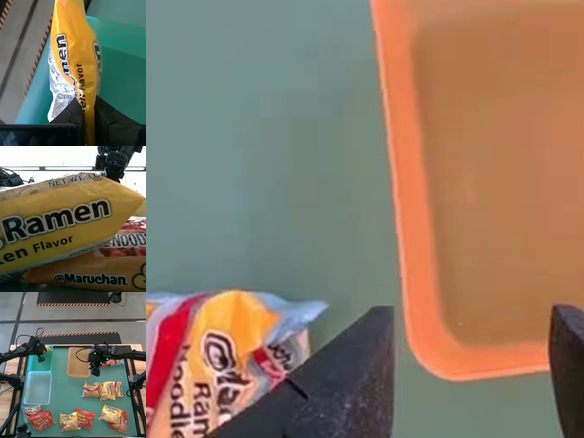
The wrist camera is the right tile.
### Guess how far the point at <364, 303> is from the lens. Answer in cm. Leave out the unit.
29.0

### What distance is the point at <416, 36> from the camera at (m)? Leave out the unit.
0.306

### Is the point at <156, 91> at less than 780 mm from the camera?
yep

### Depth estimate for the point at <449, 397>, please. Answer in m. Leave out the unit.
0.272

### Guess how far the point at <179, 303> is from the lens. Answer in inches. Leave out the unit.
10.6

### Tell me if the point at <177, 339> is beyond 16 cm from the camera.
yep

